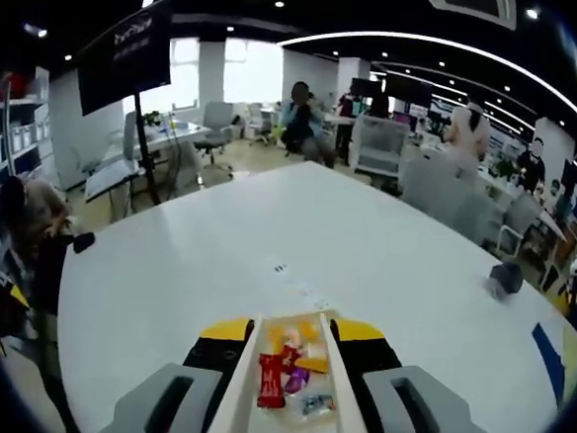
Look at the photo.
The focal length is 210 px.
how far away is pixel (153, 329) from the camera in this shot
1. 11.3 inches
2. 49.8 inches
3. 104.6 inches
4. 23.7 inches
1
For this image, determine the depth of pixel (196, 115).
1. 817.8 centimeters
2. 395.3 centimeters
2
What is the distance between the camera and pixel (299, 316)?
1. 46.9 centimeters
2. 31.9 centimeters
2
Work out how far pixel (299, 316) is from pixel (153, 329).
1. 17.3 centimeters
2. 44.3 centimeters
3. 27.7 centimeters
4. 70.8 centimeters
3
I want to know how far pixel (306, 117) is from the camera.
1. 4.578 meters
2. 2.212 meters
2
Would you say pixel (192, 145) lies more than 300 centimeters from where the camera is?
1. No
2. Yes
1
